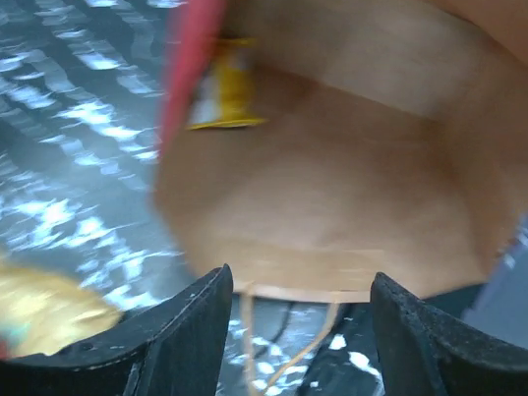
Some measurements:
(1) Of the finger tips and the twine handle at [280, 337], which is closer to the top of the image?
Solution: the finger tips
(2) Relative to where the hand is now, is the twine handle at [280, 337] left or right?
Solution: left
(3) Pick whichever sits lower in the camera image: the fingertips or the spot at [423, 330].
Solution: the spot at [423, 330]
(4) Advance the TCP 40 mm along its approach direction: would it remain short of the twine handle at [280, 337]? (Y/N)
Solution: Y
